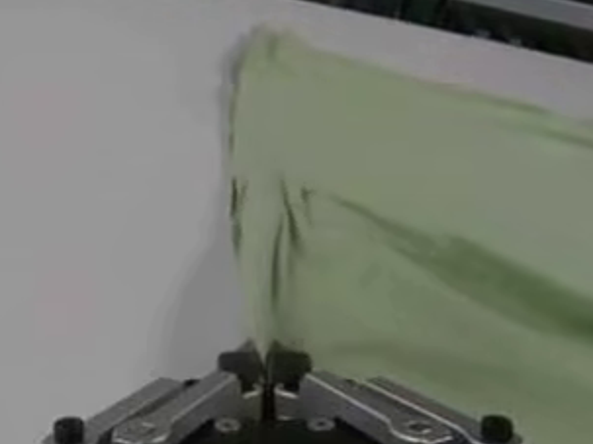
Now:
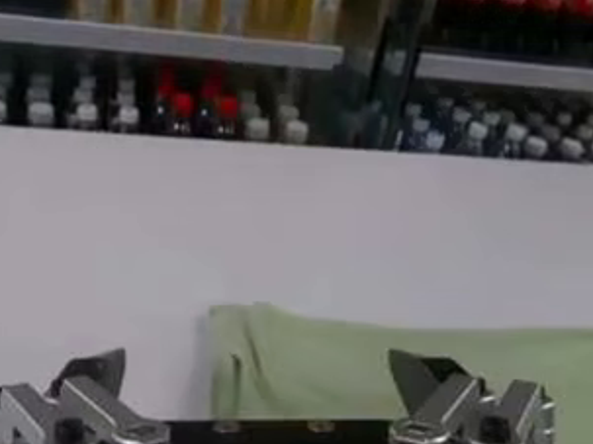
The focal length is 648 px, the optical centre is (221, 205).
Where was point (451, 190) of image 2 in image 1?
[450, 59]
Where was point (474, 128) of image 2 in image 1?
hidden
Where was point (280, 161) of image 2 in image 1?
[297, 13]
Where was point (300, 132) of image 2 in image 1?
hidden
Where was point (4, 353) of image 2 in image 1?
[33, 90]
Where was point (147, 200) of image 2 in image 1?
[170, 19]
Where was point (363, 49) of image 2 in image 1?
out of view
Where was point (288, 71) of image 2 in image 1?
out of view
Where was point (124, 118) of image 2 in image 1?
hidden
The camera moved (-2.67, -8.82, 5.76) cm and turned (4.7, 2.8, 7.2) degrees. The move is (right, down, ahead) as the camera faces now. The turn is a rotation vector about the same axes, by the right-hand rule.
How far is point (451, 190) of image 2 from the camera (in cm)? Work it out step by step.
Same point in image 1: (450, 59)
Lens distortion: small
Corrected for the turn = (450, 59) rotated by (-4.7, -2.8, -7.2) degrees = (396, 91)
Disparity in y = 91 − 190 = -99 px
Pixels from centre = 91 − 205 = -114 px
Depth = (focal length × move down − pixels from centre × move ahead) / disparity = (648 × (-8.82) − (-114) × 5.76) / (-99) = (-5715.36 − (-656.64)) / (-99) = -5058.72 / (-99) = 51.1 cm
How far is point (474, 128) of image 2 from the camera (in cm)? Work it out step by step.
Same point in image 1: hidden, so can't triangulate
Depth by eye ≈ 117.9 cm
